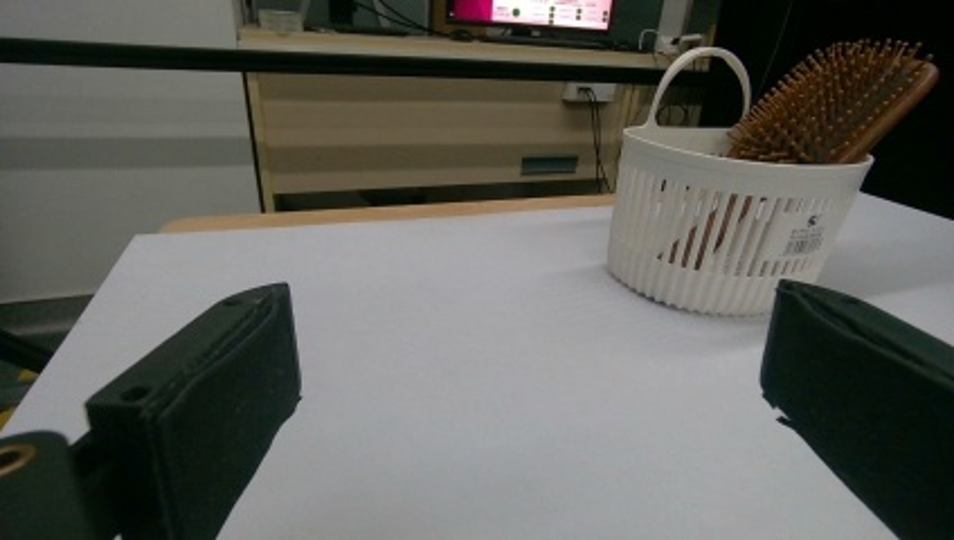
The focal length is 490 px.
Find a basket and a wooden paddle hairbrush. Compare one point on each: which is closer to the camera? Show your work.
Basket: pixel (727, 223), depth ≈ 28.4 cm
Wooden paddle hairbrush: pixel (833, 106), depth ≈ 32.4 cm
Depths: 28.4 < 32.4
Answer: basket
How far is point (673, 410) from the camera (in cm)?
23.1
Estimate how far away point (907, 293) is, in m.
0.365
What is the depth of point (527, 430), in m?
0.214
